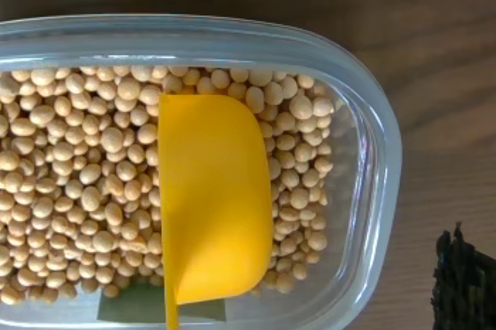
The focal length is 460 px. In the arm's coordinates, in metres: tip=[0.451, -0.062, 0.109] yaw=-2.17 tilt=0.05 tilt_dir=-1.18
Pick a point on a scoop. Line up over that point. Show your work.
Scoop: pixel (213, 162)
Where the gripper would land: (185, 212)
Gap right in the image: about 0.008 m
Gap up in the image: about 0.011 m
Image right, in the arm's axes = (cos(yaw), sin(yaw)) = (cos(-2.17), sin(-2.17)) = (-0.564, -0.826)
Image up, in the arm's axes = (-sin(yaw), cos(yaw)) = (0.826, -0.564)
Move = gap right * image right + gap up * image up = 0.008 * (-0.564, -0.826) + 0.011 * (0.826, -0.564) = (0.005, -0.013) m
New position = tip + move = (0.451, -0.062) + (0.005, -0.013) = (0.456, -0.075) m
Distance to move = sqrt(0.005^2 + (-0.013)^2) = 0.014 m
Lined up before moving (within 0.02 m)? 0.014 < 0.02, so yes
